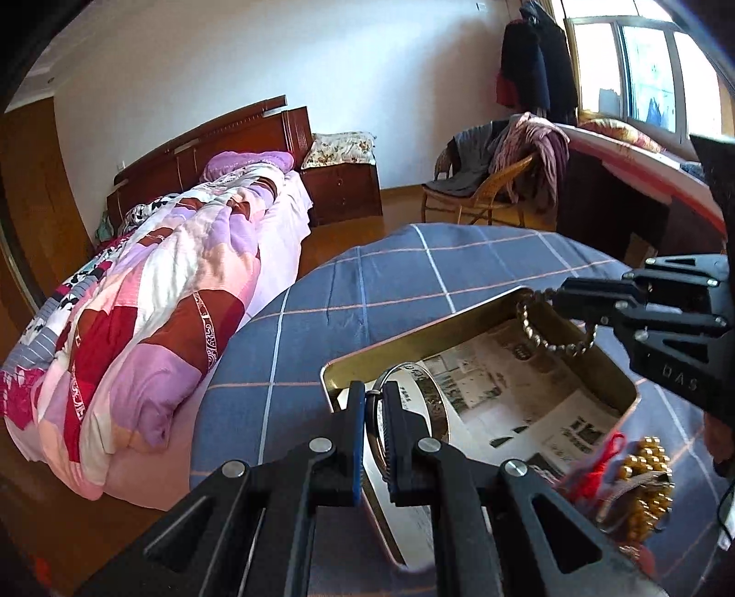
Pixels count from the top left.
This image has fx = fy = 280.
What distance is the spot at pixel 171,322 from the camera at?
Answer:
approx. 1.4 ft
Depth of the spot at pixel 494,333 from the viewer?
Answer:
approx. 0.8 ft
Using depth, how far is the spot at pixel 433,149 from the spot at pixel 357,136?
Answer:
approx. 2.3 ft
